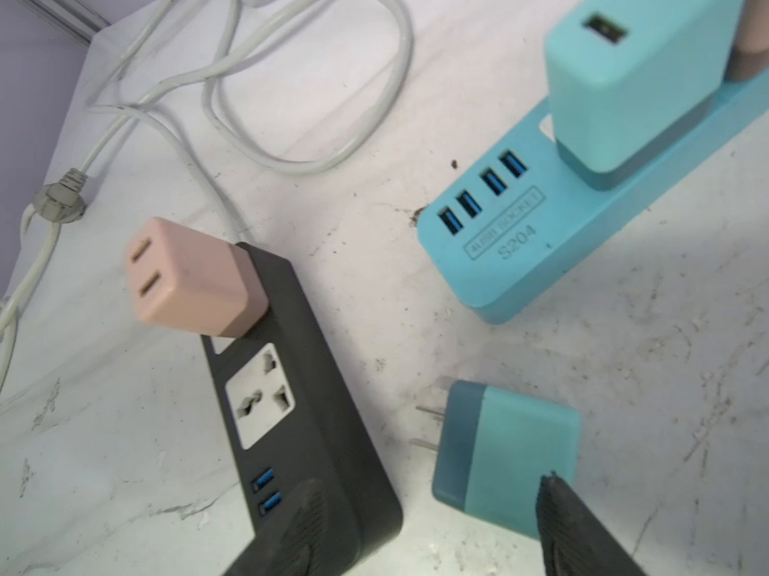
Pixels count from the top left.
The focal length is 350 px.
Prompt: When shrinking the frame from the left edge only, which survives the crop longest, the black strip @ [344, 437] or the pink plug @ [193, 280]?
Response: the black strip

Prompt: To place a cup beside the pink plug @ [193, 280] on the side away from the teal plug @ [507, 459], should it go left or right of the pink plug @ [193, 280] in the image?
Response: left

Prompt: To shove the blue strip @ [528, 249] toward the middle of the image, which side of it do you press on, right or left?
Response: right

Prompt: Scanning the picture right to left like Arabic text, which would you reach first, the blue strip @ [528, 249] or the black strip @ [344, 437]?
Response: the blue strip

